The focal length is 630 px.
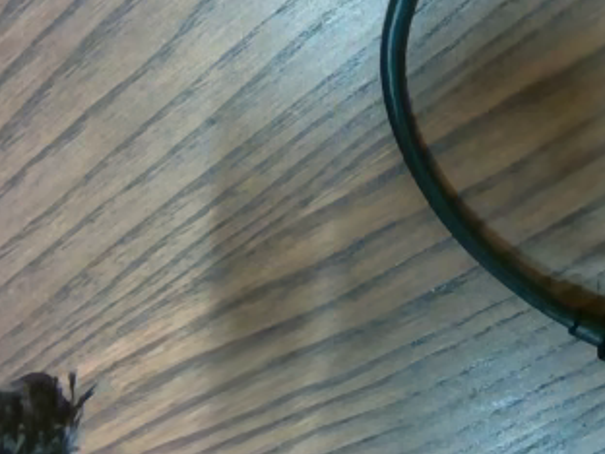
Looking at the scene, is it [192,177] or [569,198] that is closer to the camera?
[569,198]

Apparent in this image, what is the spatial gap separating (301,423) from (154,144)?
3.00 inches

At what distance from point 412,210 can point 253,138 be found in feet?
0.125

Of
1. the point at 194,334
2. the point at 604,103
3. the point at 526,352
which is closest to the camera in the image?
the point at 604,103

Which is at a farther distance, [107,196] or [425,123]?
[107,196]

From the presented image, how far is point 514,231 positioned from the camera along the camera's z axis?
0.429ft

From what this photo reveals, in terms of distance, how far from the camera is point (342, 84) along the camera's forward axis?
131 mm

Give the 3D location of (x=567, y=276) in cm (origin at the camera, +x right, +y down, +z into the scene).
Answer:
(5.7, 1.1, 13.1)

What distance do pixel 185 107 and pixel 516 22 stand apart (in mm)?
73

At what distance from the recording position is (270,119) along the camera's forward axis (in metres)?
0.138

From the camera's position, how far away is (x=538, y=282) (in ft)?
0.436

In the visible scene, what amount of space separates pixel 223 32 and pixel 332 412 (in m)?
0.092

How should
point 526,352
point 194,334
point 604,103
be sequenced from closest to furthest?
point 604,103
point 526,352
point 194,334

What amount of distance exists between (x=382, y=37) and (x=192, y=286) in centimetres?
7.4

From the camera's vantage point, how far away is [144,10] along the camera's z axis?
13.8cm

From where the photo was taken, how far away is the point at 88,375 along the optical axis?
0.173 m

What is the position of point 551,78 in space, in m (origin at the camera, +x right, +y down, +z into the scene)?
(0.050, -0.030, 0.119)

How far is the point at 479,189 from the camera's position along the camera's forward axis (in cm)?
13.0

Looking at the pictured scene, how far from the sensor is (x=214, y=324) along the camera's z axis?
6.22 inches

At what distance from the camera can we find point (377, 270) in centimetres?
14.2

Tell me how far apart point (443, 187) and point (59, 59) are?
0.296 ft

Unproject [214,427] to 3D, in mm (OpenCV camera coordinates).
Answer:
(-22, 51, 168)

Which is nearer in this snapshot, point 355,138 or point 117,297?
point 355,138
